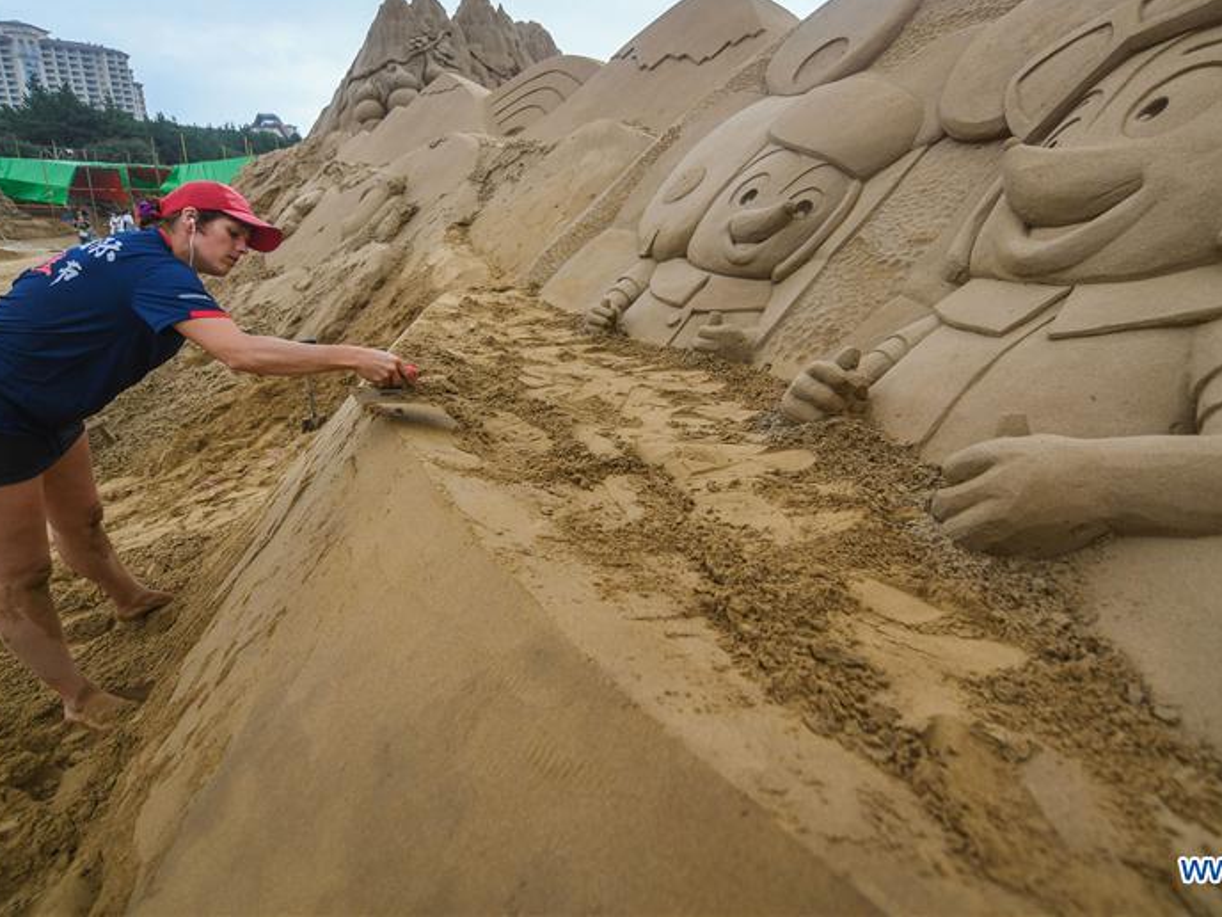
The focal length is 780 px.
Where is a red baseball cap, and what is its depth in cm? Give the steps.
Location: (224, 205)
Edge pixels: (174, 189), (281, 235)
Size in pixels = √((281 - 174)² + (235 - 189)²) = 116 px
True size ≈ 26.0 cm
Depth = focal length · true size / size in pixels = 780 · 26.0 / 116 = 174.8 cm
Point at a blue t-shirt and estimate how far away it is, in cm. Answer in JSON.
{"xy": [68, 336], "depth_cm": 161.4}
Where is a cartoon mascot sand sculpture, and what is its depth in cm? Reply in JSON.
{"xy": [777, 182], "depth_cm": 286.9}
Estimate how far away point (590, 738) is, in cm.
103.0
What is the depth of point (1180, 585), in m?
1.306
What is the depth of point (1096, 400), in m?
1.595
